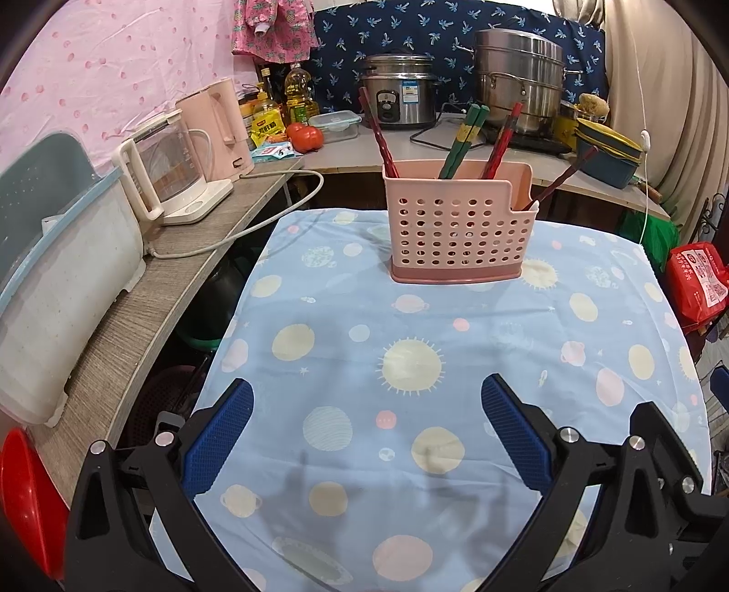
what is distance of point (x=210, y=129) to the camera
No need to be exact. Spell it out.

Eighteen inches

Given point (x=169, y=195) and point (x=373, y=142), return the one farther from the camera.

Point (x=373, y=142)

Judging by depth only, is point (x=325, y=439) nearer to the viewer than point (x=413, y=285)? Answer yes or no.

Yes

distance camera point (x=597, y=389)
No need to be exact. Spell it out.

Nine inches

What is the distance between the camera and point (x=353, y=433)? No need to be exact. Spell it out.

Nine inches

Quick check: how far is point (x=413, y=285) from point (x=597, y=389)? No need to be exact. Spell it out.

Eleven inches

